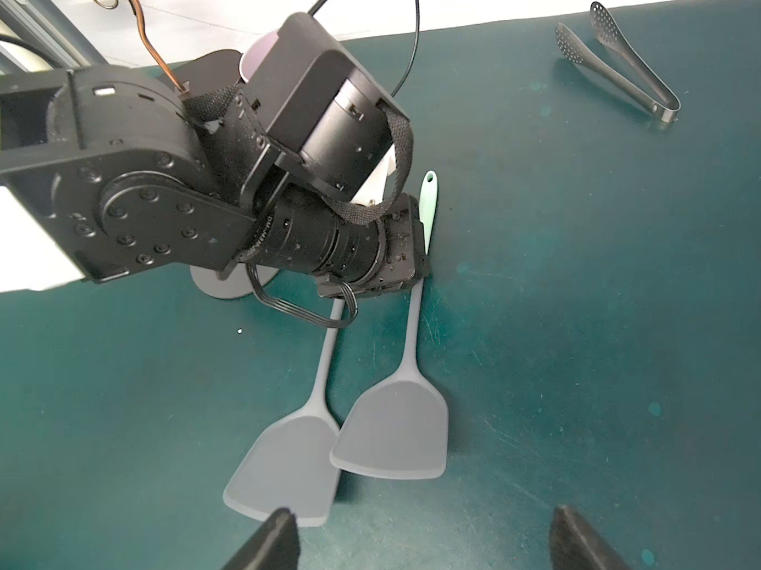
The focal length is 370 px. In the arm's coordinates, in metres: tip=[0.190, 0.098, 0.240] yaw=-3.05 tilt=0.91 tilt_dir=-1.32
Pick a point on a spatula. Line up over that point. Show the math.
Spatula: pixel (393, 433)
Going straight down, the gripper lands at: (476, 510)
Gap right in the image ≈ -0.062 m
Gap up in the image ≈ 0.054 m
Image right, in the arm's axes = (cos(yaw), sin(yaw)) = (cos(-3.05), sin(-3.05)) = (-0.996, -0.091)
Image up, in the arm's axes = (-sin(yaw), cos(yaw)) = (0.091, -0.996)
Move = gap right · image right + gap up · image up = -0.062 · (-0.996, -0.091) + 0.054 · (0.091, -0.996) = (0.067, -0.048) m
Goal = tip + move = (0.190, 0.098) + (0.067, -0.048) = (0.257, 0.050) m
Length of the move = √(0.067² + (-0.048)²) = 0.082 m
Lined up before moving (within 0.02 m)? 0.082 ≥ 0.02, so no
